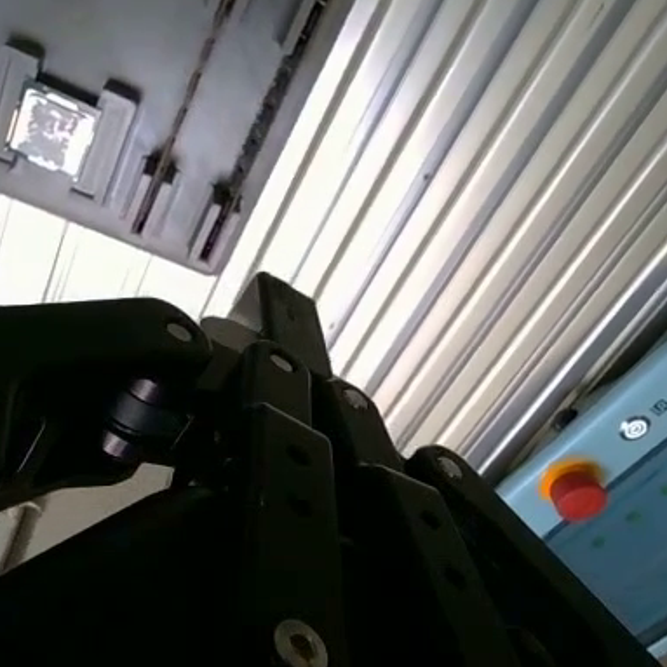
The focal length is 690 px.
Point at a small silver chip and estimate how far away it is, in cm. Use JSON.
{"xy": [54, 124], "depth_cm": 31.9}
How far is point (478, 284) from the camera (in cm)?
38.3
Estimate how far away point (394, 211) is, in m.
0.360
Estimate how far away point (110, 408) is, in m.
0.108
